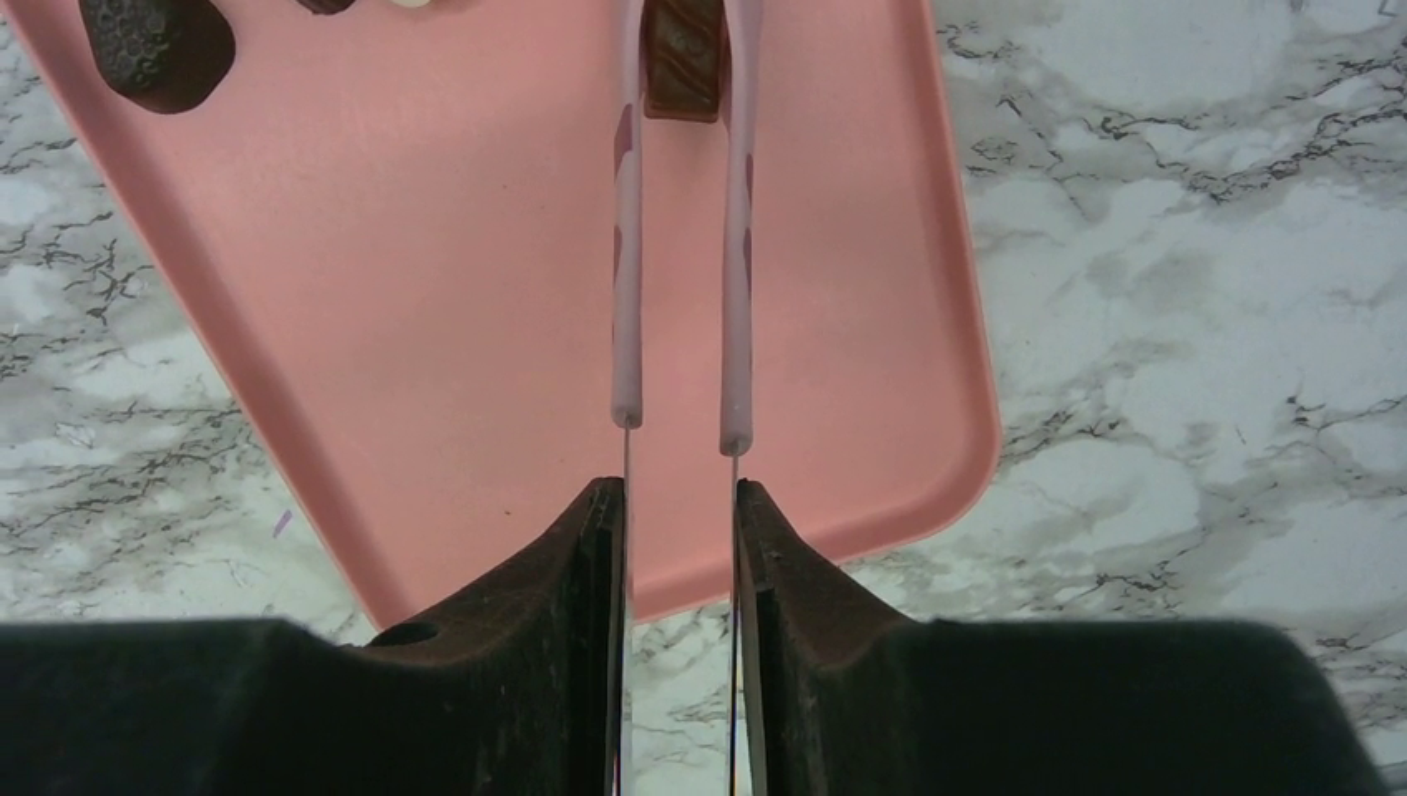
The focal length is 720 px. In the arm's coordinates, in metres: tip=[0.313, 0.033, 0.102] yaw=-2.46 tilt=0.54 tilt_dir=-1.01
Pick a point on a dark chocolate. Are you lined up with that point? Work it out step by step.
Dark chocolate: at (156, 40)
Going straight down, the gripper lands at: (673, 372)
Error right in the picture ~ -0.125 m
Error up in the picture ~ 0.095 m
Picture right, in the arm's axes = (cos(yaw), sin(yaw)) = (cos(-2.46), sin(-2.46)) = (-0.777, -0.630)
Picture up, in the arm's axes = (-sin(yaw), cos(yaw)) = (0.630, -0.777)
Move = error right * picture right + error up * picture up = -0.125 * (-0.777, -0.630) + 0.095 * (0.630, -0.777) = (0.157, 0.005) m
New position = tip + move = (0.313, 0.033) + (0.157, 0.005) = (0.470, 0.038) m
Distance to move = sqrt(0.157**2 + 0.005**2) = 0.157 m
Lined up (within 0.02 m)? 0.157 >= 0.02, so no
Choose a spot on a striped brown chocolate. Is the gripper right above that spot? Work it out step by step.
Striped brown chocolate: at (684, 57)
Going straight down, the gripper lands at: (673, 372)
Error right in the picture ~ 0.004 m
Error up in the picture ~ 0.088 m
Picture right, in the arm's axes = (cos(yaw), sin(yaw)) = (cos(-2.46), sin(-2.46)) = (-0.777, -0.630)
Picture up, in the arm's axes = (-sin(yaw), cos(yaw)) = (0.630, -0.777)
Move = error right * picture right + error up * picture up = 0.004 * (-0.777, -0.630) + 0.088 * (0.630, -0.777) = (0.052, -0.071) m
New position = tip + move = (0.313, 0.033) + (0.052, -0.071) = (0.365, -0.038) m
Distance to move = sqrt(0.052**2 + (-0.071)**2) = 0.088 m
Lined up (within 0.02 m)? 0.088 >= 0.02, so no
